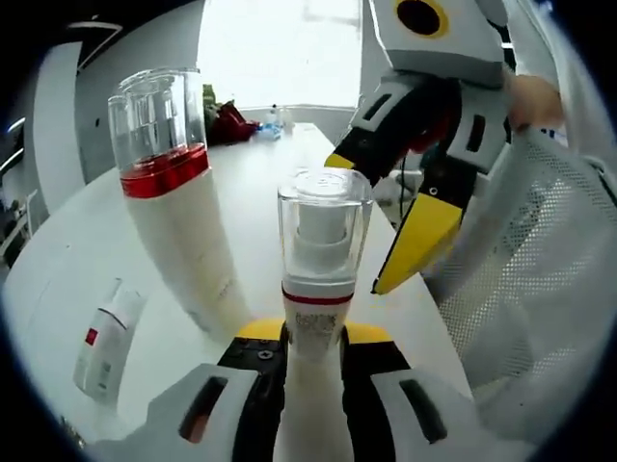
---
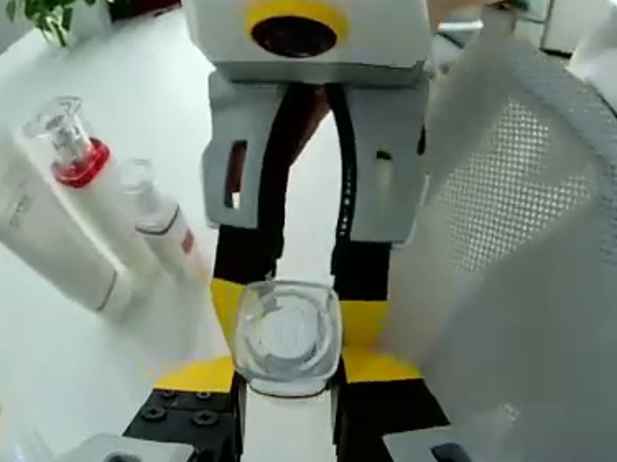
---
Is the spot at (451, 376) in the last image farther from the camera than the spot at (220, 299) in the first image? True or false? true
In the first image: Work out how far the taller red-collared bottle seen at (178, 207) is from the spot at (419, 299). 19.6 cm
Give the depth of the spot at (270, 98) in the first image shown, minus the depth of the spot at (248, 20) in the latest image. 174.8 cm
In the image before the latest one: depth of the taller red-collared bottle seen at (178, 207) 6.6 cm
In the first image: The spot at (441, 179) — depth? 7.3 cm
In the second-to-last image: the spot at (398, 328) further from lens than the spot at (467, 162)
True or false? true
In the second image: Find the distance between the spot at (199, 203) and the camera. 33.3 cm
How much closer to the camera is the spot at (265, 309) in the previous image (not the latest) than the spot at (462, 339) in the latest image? 7.3 cm
